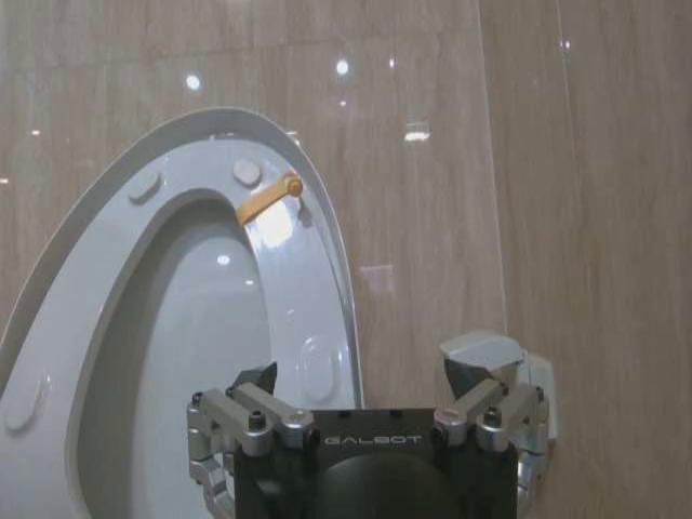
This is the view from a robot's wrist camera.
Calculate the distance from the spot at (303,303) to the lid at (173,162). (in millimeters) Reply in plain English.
Around 242 millimeters, point to point.
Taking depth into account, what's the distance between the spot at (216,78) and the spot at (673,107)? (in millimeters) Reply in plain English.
669 millimeters or so.
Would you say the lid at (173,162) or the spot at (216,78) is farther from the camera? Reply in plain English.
My answer is the spot at (216,78).
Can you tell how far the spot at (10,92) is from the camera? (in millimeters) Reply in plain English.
I'd say 672 millimeters.
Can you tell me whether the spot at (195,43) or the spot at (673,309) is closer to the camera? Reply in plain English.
The nearer one is the spot at (673,309).
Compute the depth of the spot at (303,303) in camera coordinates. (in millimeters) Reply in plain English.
Depth: 355 millimeters.
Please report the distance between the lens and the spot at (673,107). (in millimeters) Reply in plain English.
Approximately 286 millimeters.
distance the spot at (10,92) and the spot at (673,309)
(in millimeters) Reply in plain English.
My estimate is 1050 millimeters.
